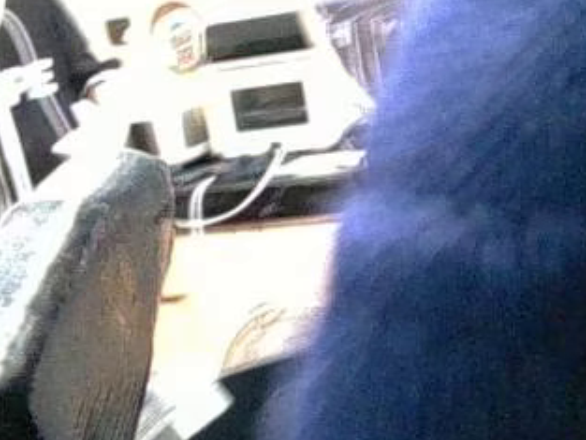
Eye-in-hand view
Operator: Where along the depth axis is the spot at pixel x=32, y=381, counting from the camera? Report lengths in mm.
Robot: 59 mm or so.
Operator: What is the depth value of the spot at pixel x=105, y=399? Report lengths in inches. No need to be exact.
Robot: 3 in from the camera.
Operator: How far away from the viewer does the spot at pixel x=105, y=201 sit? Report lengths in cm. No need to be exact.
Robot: It's roughly 8 cm from the lens.
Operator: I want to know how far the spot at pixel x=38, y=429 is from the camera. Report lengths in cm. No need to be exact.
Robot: Roughly 6 cm from the viewpoint.
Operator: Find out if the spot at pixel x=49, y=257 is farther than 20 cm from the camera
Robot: No.
